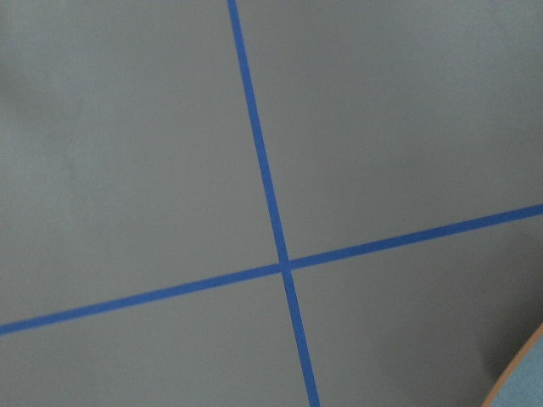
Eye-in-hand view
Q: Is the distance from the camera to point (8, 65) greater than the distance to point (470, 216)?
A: Yes
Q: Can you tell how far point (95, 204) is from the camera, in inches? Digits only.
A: 17.3
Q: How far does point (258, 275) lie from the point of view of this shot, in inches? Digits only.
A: 16.1
